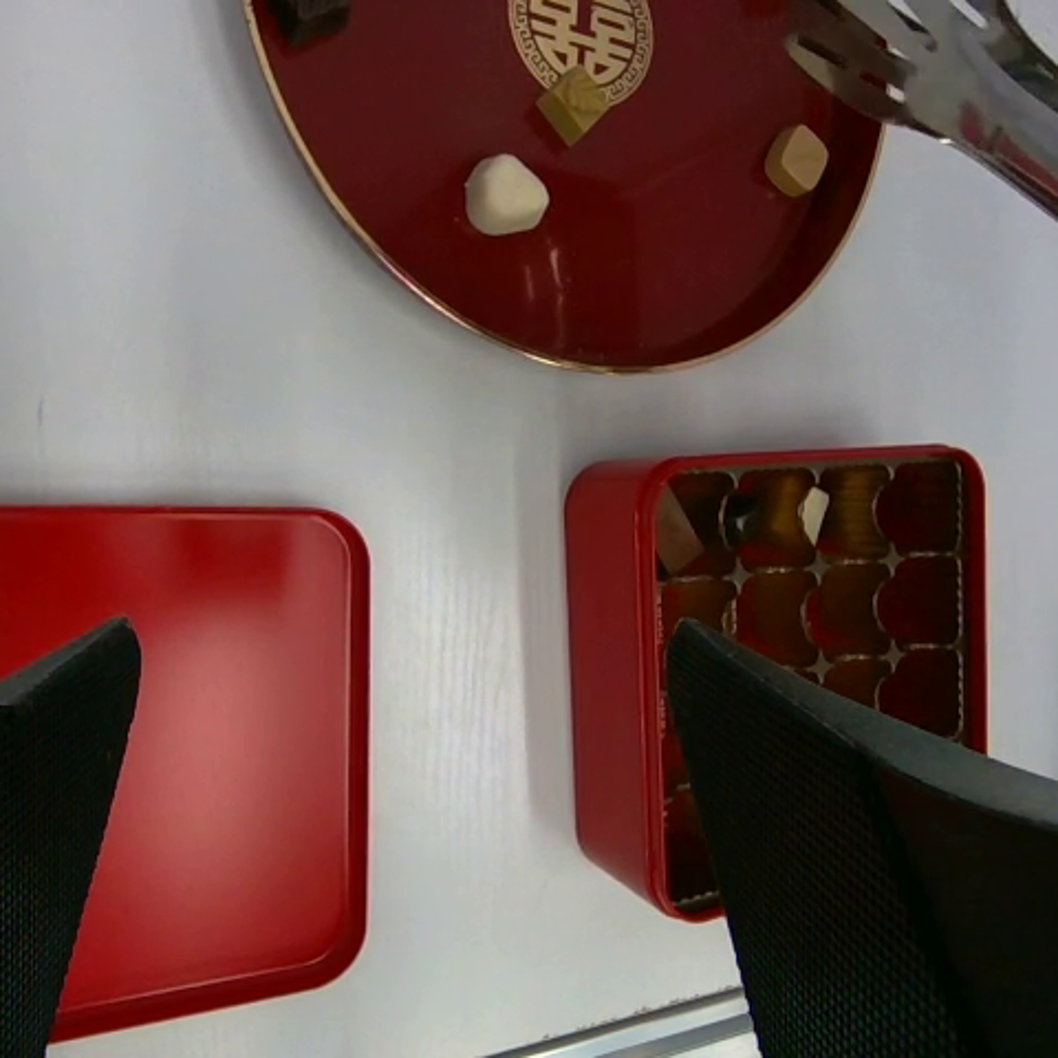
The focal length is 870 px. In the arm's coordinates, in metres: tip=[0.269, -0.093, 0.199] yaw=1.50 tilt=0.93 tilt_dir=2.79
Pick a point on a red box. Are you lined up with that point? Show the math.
Red box: at (876, 607)
Where the gripper would land if lowered straight down: (229, 582)
Error right in the picture ~ 0.279 m
Error up in the picture ~ -0.014 m
Picture right, in the arm's axes = (cos(yaw), sin(yaw)) = (cos(1.50), sin(1.50)) = (0.071, 0.997)
Picture up, in the arm's axes = (-sin(yaw), cos(yaw)) = (-0.997, 0.071)
Move = error right * picture right + error up * picture up = 0.279 * (0.071, 0.997) + (-0.014) * (-0.997, 0.071) = (0.034, 0.277) m
New position = tip + move = (0.269, -0.093) + (0.034, 0.277) = (0.303, 0.184) m
Length of the move = sqrt(0.034**2 + 0.277**2) = 0.279 m
Lined up (within 0.02 m)? 0.279 >= 0.02, so no
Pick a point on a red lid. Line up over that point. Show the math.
Red lid: at (225, 902)
Where the gripper would land if lowered straight down: (229, 582)
Error right in the picture ~ -0.001 m
Error up in the picture ~ -0.121 m
Picture right, in the arm's axes = (cos(yaw), sin(yaw)) = (cos(1.50), sin(1.50)) = (0.071, 0.997)
Picture up, in the arm's axes = (-sin(yaw), cos(yaw)) = (-0.997, 0.071)
Move = error right * picture right + error up * picture up = -0.001 * (0.071, 0.997) + (-0.121) * (-0.997, 0.071) = (0.121, -0.010) m
New position = tip + move = (0.269, -0.093) + (0.121, -0.010) = (0.390, -0.103) m
Length of the move = sqrt(0.121**2 + (-0.010)**2) = 0.121 m
Lined up before moving (within 0.02 m)? 0.121 >= 0.02, so no
